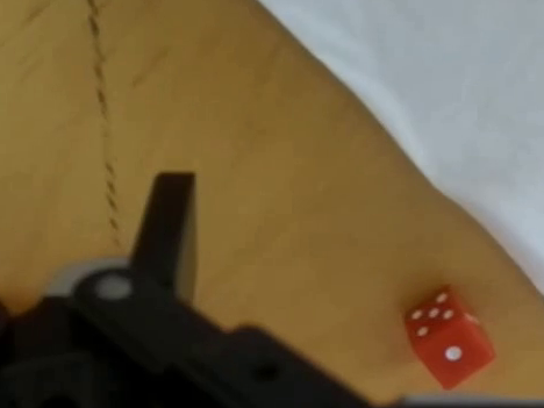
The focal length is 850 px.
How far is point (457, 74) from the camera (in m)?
0.190
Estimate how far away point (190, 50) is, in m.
0.191
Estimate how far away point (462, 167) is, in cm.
19.6
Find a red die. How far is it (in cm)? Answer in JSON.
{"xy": [450, 345], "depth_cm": 20.0}
